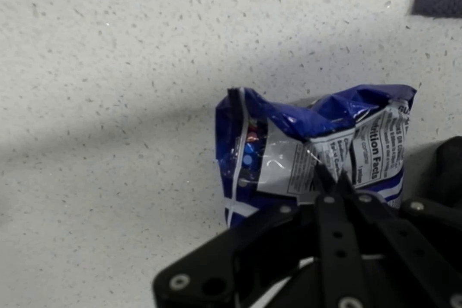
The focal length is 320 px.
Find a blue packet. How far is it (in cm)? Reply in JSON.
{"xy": [344, 133], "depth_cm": 15.9}
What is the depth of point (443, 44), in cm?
19.3
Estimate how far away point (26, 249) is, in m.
0.259
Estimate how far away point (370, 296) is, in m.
0.074
